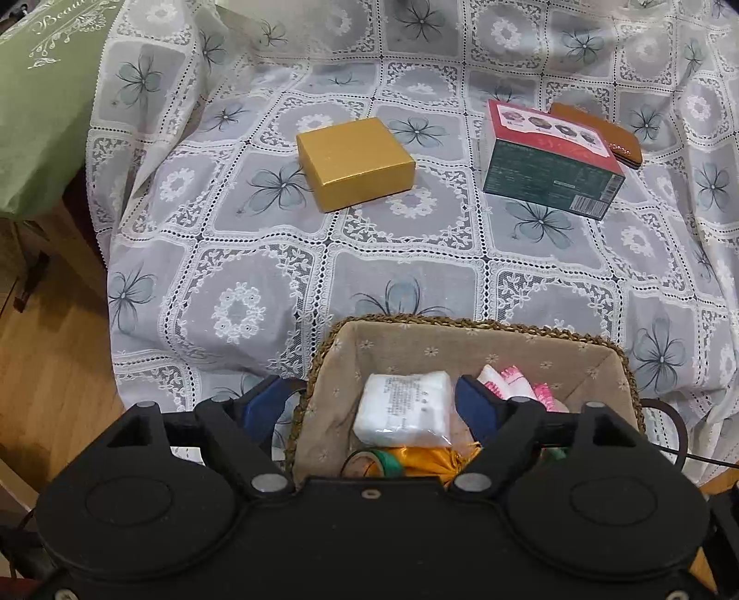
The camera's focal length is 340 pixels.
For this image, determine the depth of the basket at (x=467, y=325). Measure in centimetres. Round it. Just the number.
23

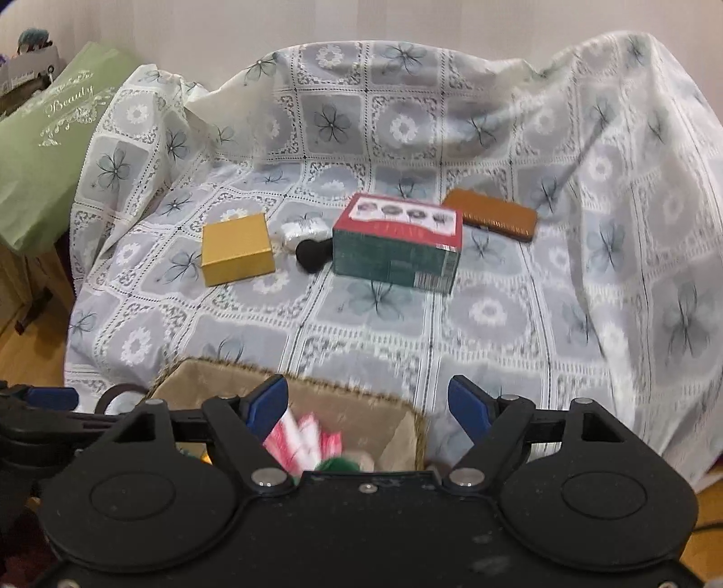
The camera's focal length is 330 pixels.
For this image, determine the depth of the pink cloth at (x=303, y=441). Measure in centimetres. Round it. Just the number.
25

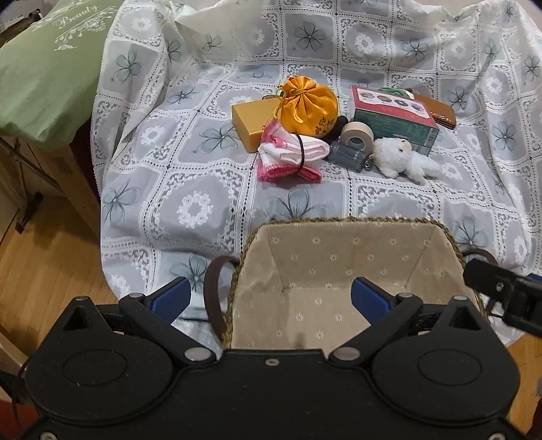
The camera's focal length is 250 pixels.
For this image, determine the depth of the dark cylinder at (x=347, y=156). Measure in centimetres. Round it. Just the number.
31

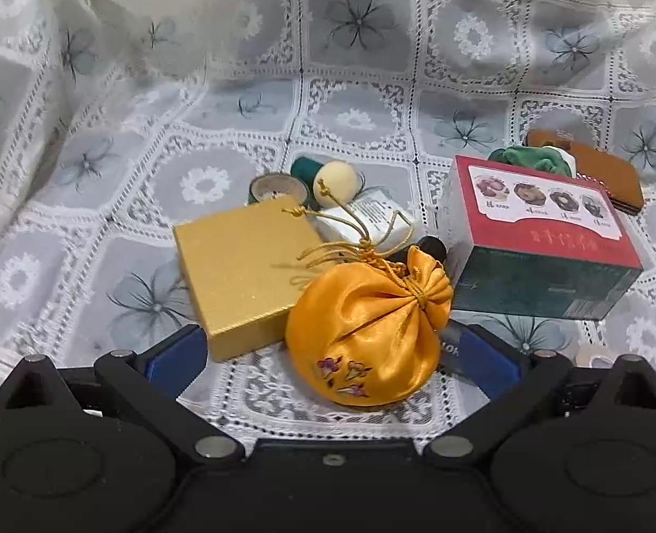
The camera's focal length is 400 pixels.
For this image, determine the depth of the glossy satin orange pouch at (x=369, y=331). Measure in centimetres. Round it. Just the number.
18

